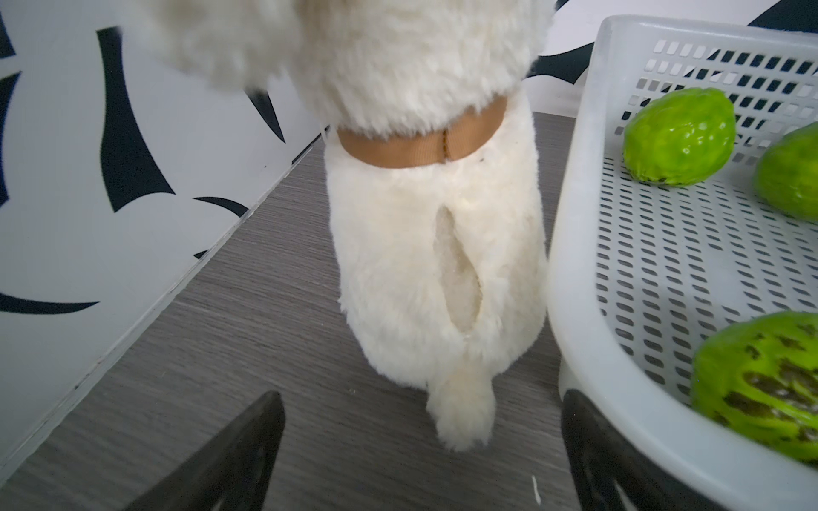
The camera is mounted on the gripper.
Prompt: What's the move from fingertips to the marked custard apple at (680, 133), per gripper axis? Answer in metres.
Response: right: 0.208 m / up: 0.061 m / forward: 0.175 m

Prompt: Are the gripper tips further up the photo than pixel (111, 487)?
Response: yes

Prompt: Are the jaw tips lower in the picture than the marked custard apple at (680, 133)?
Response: yes

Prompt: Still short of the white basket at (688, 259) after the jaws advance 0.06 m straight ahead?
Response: yes

